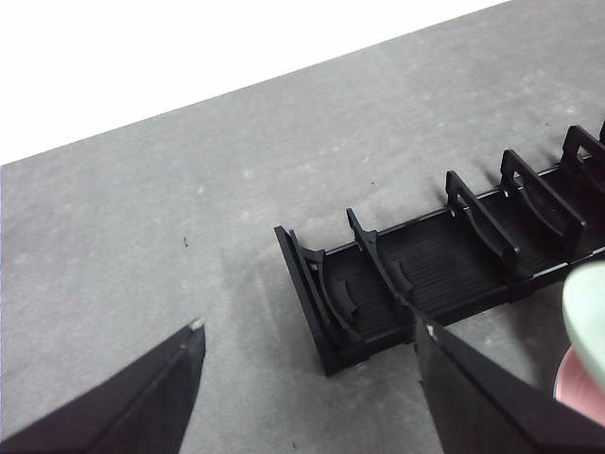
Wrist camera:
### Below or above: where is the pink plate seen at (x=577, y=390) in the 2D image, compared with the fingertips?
In the 2D image, the pink plate seen at (x=577, y=390) is below the fingertips.

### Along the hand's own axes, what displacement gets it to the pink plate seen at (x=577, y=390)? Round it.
In the end effector's own frame, reaching the pink plate seen at (x=577, y=390) takes a move of 21 cm right, 16 cm down and 16 cm forward.

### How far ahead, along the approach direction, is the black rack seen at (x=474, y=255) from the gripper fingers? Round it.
The black rack seen at (x=474, y=255) is 29 cm ahead.

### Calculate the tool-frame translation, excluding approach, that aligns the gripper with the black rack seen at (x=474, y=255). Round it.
To line the gripper up with the black rack seen at (x=474, y=255) in its own frame, it should move 16 cm right and 11 cm down.

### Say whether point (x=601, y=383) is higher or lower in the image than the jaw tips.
In the image, point (x=601, y=383) appears lower than the jaw tips.

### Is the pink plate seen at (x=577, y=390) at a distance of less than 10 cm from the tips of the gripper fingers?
No.

